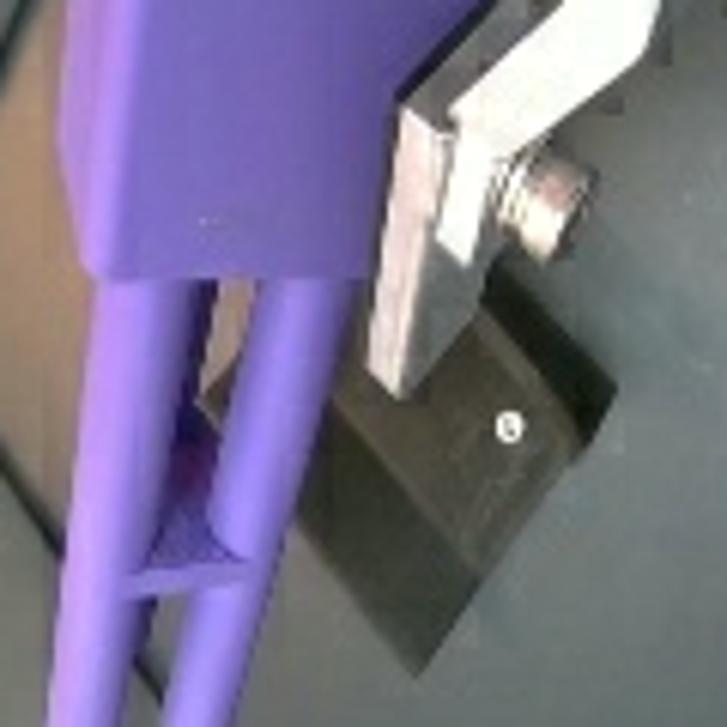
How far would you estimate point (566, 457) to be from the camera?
30.3cm

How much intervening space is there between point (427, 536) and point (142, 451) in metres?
0.25

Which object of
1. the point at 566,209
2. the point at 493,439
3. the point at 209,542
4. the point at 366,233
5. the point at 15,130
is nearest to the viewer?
the point at 566,209

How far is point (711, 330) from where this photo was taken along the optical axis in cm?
35.3

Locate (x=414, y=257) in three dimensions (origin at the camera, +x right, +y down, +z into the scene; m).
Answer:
(0.006, -0.010, 0.119)

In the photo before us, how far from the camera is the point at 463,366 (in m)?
0.38

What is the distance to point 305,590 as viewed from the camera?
16.67 inches

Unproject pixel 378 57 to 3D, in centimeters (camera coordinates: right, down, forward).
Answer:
(0.2, -2.9, 12.0)

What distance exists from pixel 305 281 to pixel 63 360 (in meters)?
0.34

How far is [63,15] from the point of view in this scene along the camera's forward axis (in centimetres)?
42.9

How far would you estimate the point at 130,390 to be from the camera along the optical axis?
14.5 cm

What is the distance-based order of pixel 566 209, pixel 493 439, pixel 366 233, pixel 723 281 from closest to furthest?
pixel 566 209
pixel 366 233
pixel 723 281
pixel 493 439

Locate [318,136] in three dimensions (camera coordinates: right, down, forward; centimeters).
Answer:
(-0.6, -2.2, 12.2)

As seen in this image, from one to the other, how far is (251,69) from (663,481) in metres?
0.28

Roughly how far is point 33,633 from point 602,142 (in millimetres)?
308

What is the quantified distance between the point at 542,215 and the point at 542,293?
0.27 metres

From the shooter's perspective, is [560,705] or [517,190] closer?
[517,190]

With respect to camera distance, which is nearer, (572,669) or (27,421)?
(572,669)

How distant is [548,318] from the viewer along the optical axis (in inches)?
14.48

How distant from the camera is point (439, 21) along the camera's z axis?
0.401ft

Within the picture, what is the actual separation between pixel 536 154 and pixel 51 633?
0.40 m

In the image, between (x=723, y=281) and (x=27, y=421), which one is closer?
(x=723, y=281)

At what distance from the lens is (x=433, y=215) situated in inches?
4.47
